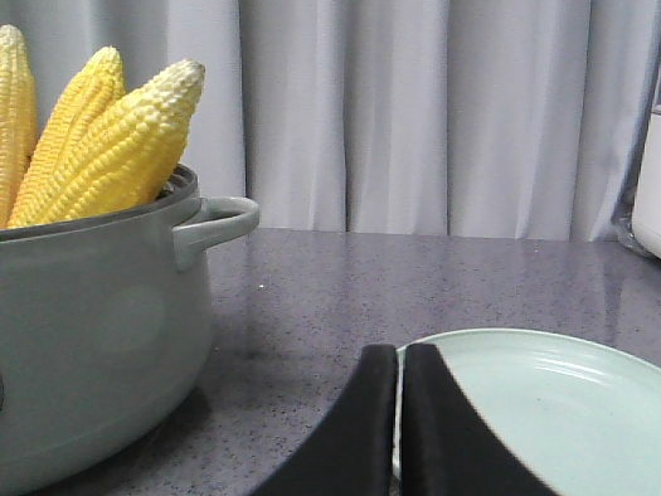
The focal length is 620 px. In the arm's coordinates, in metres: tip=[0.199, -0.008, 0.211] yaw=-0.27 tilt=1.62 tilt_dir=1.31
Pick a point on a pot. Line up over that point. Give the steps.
Pot: pixel (107, 310)
Where the gripper would land: below the picture
Offset right in the picture ≈ -0.131 m
Offset up in the picture ≈ 0.157 m
Picture right, in the arm's axes = (cos(yaw), sin(yaw)) = (cos(-0.27), sin(-0.27)) = (0.964, -0.267)
Picture up, in the arm's axes = (-sin(yaw), cos(yaw)) = (0.267, 0.964)
Move = offset right × picture right + offset up × picture up = -0.131 × (0.964, -0.267) + 0.157 × (0.267, 0.964) = (-0.084, 0.186) m
Target = tip + move = (0.199, -0.008) + (-0.084, 0.186) = (0.115, 0.178) m
Distance to move = √((-0.084)² + 0.186²) = 0.204 m
Lined up to begin with (within 0.02 m)? 0.204 ≥ 0.02, so no
